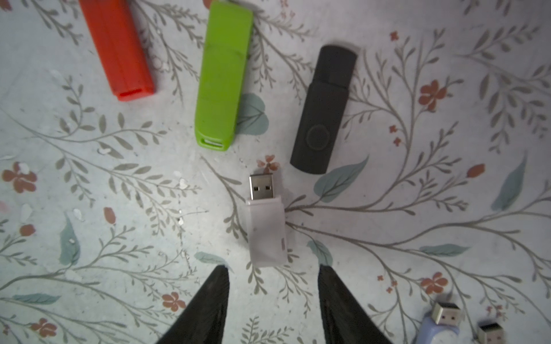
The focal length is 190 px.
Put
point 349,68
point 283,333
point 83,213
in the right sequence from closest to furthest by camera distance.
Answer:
point 349,68 < point 83,213 < point 283,333

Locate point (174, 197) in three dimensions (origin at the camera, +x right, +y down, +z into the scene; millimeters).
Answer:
(-55, 15, 107)

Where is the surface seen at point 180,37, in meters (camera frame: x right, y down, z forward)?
(-0.043, -0.057, 0.090)

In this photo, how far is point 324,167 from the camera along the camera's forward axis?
9.6 centimetres

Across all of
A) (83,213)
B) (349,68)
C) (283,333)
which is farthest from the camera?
(283,333)

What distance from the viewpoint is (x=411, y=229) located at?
11.2 cm

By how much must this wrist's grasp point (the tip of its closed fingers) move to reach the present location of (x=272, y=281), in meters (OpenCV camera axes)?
(-0.001, 0.015, 0.024)

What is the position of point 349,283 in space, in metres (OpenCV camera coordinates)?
(0.048, 0.067, 0.120)

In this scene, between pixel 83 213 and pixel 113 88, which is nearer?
pixel 113 88

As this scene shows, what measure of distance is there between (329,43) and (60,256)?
0.19 m

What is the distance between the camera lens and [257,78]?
0.09 metres

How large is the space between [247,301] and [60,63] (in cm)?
15.5

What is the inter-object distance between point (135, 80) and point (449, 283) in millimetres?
205

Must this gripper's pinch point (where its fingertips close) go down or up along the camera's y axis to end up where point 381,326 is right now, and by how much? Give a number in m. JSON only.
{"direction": "down", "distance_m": 0.048}

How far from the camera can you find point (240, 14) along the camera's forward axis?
0.267 ft

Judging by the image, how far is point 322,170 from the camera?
96mm

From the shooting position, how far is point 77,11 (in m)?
0.09

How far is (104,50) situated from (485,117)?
185mm

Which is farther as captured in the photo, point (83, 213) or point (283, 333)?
point (283, 333)

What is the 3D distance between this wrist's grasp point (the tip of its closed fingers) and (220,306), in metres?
0.03

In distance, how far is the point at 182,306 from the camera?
0.12 metres

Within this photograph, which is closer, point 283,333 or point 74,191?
point 74,191

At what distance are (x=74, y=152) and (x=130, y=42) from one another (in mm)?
63

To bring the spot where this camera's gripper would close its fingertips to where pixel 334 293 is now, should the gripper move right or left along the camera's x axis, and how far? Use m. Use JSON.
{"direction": "right", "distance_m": 0.023}

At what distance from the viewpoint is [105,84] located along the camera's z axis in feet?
0.31

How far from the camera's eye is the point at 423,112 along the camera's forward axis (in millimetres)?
98

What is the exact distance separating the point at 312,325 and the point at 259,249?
69 millimetres
